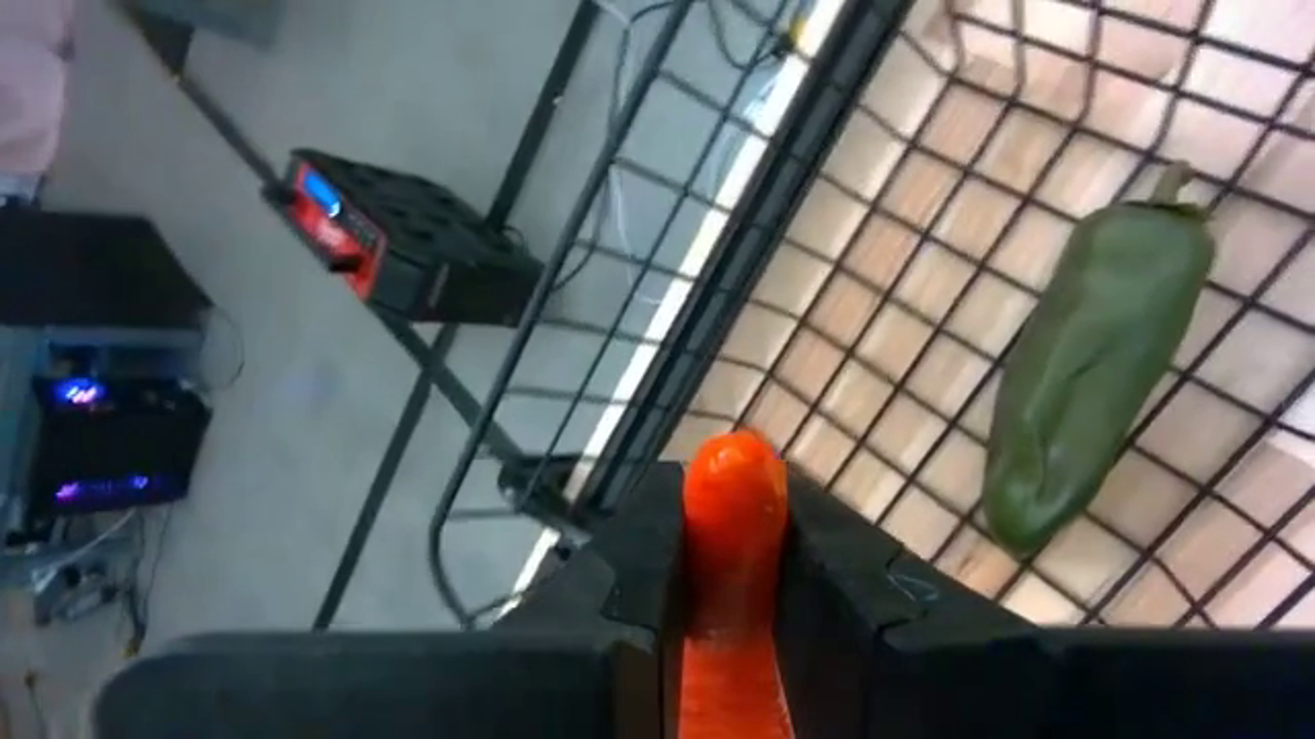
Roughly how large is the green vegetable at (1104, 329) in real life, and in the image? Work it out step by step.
True size: about 13.4 cm
Endpoints: (995, 534), (1189, 170)
Size in pixels = sqrt((1189 - 995)^2 + (534 - 170)^2) = 412 px
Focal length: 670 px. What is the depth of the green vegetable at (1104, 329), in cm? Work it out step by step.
Distance = focal length * true size / size in pixels = 670 * 13.4 / 412 = 21.8 cm
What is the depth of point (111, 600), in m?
2.907
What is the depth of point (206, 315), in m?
2.526
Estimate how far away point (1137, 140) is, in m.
0.227
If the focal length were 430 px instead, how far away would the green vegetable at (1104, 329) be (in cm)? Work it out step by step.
Distance = focal length * true size / size in pixels = 430 * 13.4 / 412 = 14.0 cm
